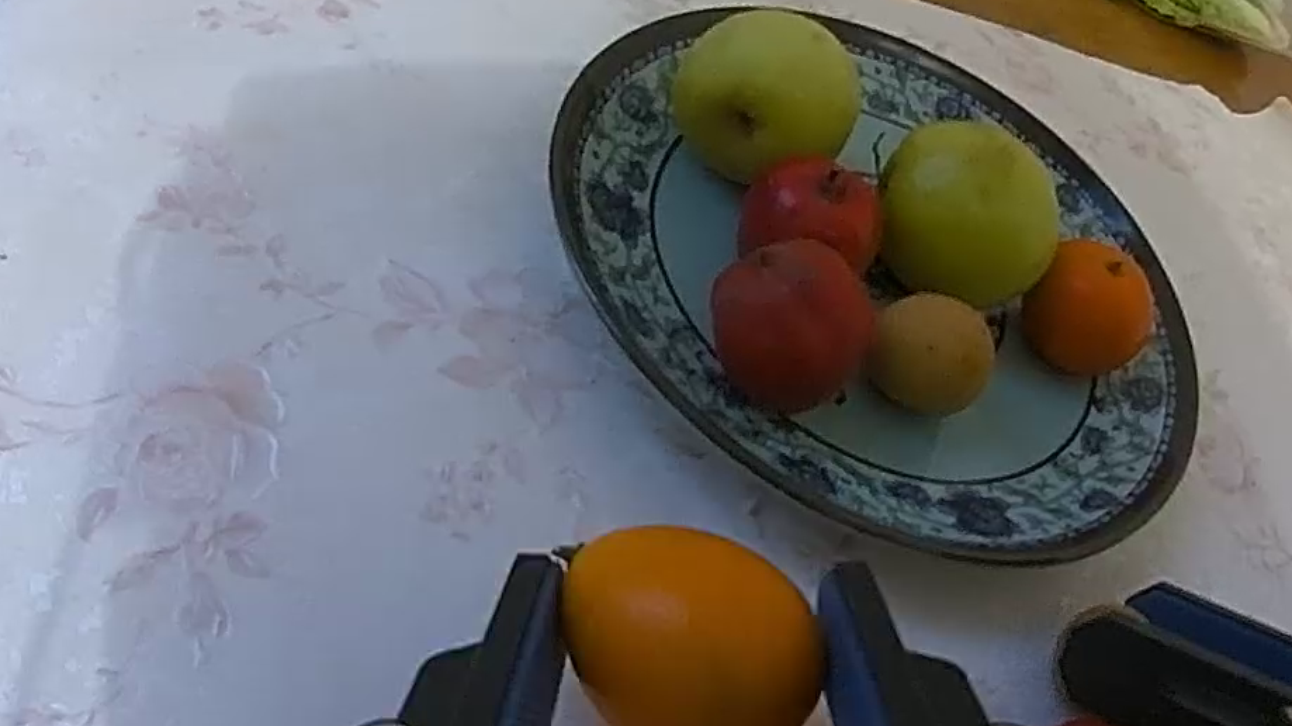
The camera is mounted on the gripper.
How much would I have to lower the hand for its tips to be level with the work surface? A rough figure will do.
2 cm
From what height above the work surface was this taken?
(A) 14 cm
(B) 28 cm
A
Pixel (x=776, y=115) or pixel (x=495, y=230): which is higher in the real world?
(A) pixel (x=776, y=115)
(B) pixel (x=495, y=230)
A
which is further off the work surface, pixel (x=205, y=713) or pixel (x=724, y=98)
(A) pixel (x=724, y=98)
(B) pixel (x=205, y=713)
A
